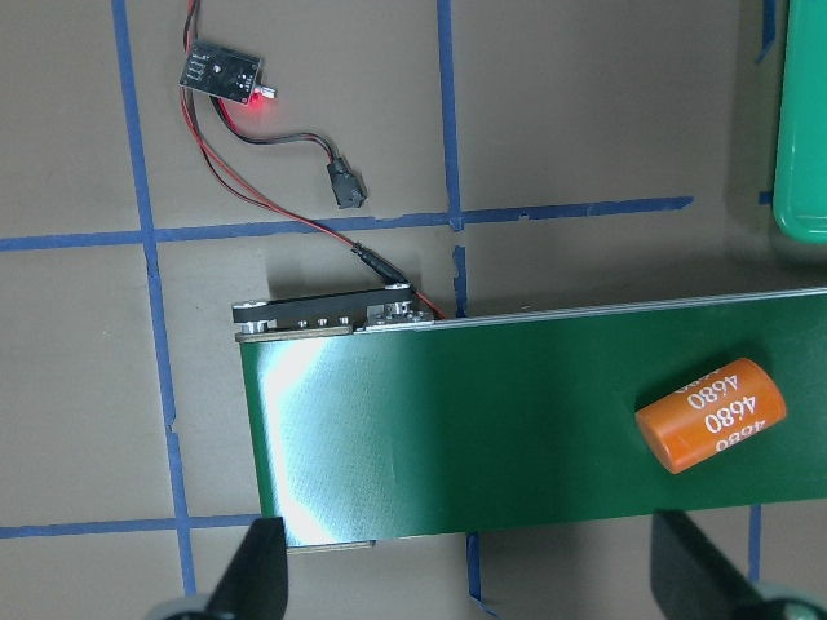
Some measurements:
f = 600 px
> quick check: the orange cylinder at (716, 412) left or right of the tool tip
Compared with the jaws, the orange cylinder at (716, 412) is off to the right.
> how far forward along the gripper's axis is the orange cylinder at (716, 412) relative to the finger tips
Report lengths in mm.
Measured along the approach axis, the fingertips are short of the orange cylinder at (716, 412) by 241 mm.
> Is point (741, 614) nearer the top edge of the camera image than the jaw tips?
No.
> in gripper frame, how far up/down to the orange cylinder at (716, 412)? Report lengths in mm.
For the arm to point straight at the orange cylinder at (716, 412), its up/down shift in the tool frame is 36 mm down.
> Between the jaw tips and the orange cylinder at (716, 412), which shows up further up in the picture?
In the picture, the orange cylinder at (716, 412) appears further up.
